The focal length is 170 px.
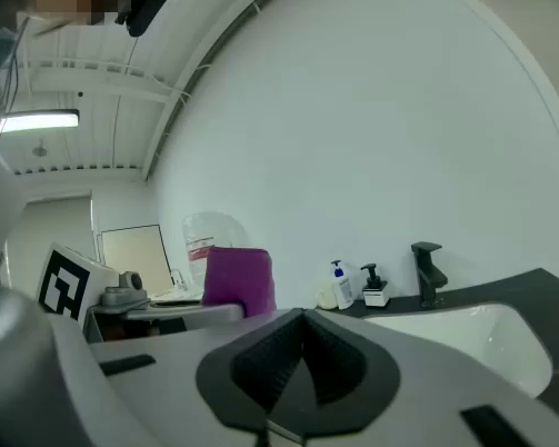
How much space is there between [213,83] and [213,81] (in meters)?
0.027

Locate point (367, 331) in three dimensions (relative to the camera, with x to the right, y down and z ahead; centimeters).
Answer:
(4.2, 5.4, 6.7)

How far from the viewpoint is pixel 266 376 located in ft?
0.218

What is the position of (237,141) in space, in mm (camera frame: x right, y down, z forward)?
(-255, -479, 934)

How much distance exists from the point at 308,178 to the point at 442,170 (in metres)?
0.472

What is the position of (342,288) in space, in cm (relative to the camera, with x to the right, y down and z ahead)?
(21.5, 22.6, 53.0)

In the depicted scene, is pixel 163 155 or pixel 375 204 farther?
pixel 163 155

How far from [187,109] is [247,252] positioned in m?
2.036

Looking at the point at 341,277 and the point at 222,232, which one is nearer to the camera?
the point at 341,277

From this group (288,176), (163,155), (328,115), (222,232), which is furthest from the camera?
(163,155)

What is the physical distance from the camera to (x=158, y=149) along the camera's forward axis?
2204mm

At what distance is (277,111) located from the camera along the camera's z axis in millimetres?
725

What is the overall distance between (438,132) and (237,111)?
3.364 ft

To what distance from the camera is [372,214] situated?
0.505m

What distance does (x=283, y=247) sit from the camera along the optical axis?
2.541 ft

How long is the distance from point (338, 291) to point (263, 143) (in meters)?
0.743

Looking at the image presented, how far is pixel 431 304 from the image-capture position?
1.108 feet

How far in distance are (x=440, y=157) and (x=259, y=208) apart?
0.775 m

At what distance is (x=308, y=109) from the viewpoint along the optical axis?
2.032 ft

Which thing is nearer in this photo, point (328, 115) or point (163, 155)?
point (328, 115)

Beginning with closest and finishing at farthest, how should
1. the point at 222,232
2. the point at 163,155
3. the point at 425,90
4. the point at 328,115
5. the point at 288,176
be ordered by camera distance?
1. the point at 425,90
2. the point at 328,115
3. the point at 288,176
4. the point at 222,232
5. the point at 163,155

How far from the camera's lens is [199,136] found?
1.271 metres

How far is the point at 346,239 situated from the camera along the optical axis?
0.575 metres
